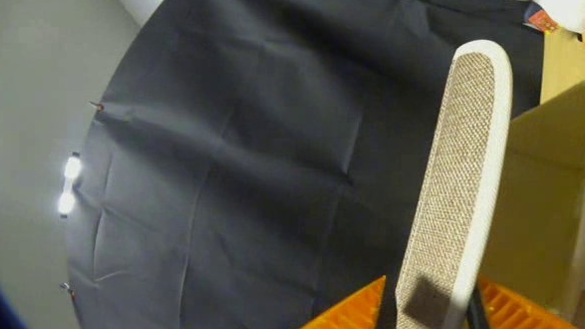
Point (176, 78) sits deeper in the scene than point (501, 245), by 68.7 centimeters.
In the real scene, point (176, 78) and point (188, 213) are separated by 46.0 centimeters, point to point.
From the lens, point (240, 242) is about 83.9 centimeters away.
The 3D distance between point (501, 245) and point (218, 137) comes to 76.9 centimeters.
